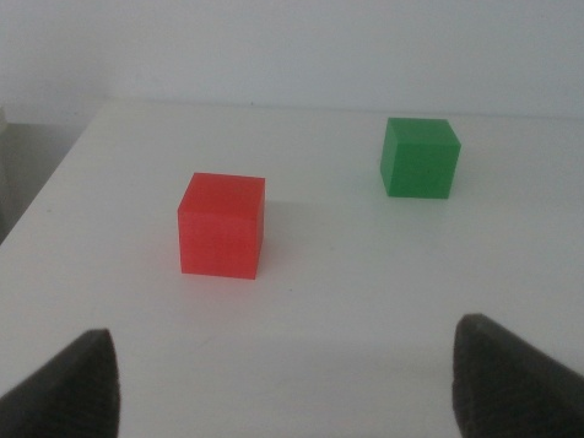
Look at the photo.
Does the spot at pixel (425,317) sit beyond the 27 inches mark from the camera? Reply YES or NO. NO
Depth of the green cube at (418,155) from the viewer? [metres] About 0.458 metres.
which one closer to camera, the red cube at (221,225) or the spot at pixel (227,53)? Closer: the red cube at (221,225)
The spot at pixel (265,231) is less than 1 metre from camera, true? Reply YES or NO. YES
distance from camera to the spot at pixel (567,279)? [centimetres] About 39.6 centimetres from the camera.
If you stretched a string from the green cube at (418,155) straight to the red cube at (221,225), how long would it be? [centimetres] Roughly 19.0 centimetres in a straight line.
